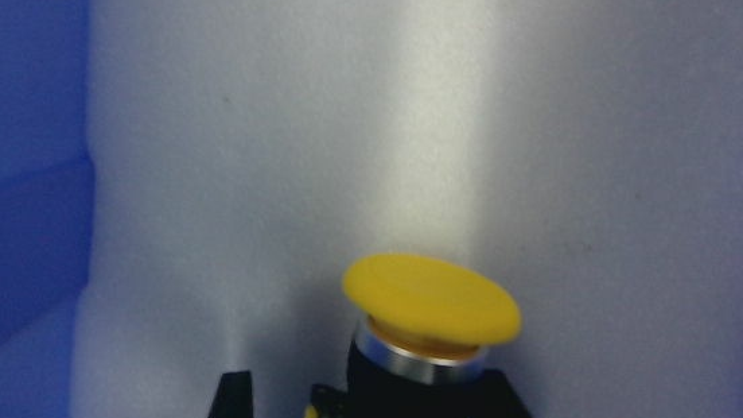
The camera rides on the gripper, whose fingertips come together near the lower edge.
does the yellow mushroom cap fall within 0.6 in of gripper tips
Format: JSON
Answer: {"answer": false}
